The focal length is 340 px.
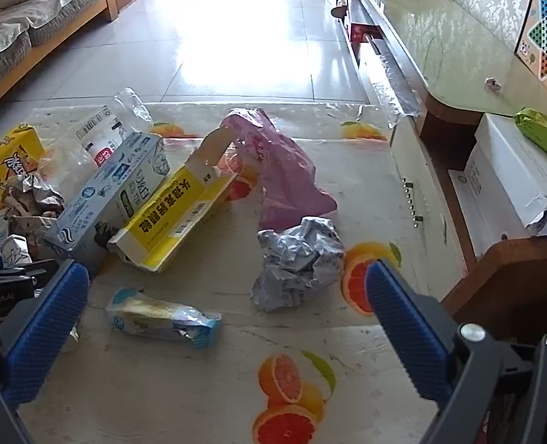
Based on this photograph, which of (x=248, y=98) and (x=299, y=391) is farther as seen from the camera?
(x=248, y=98)

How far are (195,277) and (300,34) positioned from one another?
1702 millimetres

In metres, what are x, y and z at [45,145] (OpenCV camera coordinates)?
(-0.305, -0.093, 0.378)

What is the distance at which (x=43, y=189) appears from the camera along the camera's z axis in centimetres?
26.4

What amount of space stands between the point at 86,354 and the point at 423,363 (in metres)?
0.244

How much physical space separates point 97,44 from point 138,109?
1.789 metres

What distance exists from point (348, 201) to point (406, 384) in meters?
0.180

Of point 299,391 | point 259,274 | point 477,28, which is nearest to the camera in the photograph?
point 299,391

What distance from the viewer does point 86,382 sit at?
212mm

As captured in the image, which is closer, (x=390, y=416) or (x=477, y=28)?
(x=390, y=416)

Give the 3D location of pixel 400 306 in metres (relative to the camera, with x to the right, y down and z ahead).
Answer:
(0.037, 0.025, 0.093)

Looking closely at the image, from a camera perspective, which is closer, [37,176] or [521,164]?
[37,176]

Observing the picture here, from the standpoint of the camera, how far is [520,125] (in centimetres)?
47.8

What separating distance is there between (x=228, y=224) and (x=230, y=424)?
0.177m

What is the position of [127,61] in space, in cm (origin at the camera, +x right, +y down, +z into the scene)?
(-71.3, -78.2, 144.0)

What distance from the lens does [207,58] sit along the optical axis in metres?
1.434

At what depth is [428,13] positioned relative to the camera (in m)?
0.850

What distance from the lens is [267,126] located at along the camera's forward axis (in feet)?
1.042

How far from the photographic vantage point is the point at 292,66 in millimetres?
1386

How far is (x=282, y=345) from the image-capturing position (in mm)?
244

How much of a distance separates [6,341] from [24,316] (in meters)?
0.011

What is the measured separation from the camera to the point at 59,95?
4.101 feet

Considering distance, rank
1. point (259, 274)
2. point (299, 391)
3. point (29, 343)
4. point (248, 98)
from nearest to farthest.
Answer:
1. point (29, 343)
2. point (299, 391)
3. point (259, 274)
4. point (248, 98)
